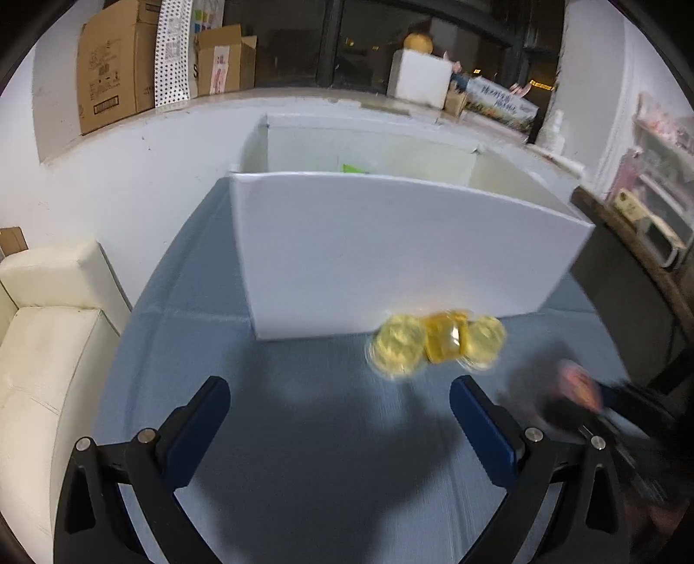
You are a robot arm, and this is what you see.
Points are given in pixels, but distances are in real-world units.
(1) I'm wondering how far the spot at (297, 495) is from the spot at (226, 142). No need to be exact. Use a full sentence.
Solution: The Euclidean distance from the spot at (226, 142) to the spot at (297, 495) measures 48 cm.
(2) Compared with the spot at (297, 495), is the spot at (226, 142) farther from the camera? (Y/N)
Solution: Y
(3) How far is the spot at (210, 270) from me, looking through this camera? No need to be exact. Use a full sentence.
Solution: The spot at (210, 270) appears at a camera distance of 22 cm.
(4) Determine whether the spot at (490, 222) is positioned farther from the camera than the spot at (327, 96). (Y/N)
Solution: N
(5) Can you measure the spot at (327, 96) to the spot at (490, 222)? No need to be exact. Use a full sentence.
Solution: The distance of the spot at (327, 96) from the spot at (490, 222) is about 46 cm.
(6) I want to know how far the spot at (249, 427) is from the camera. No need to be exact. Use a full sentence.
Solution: Measured from the camera, the spot at (249, 427) is 14 cm away.
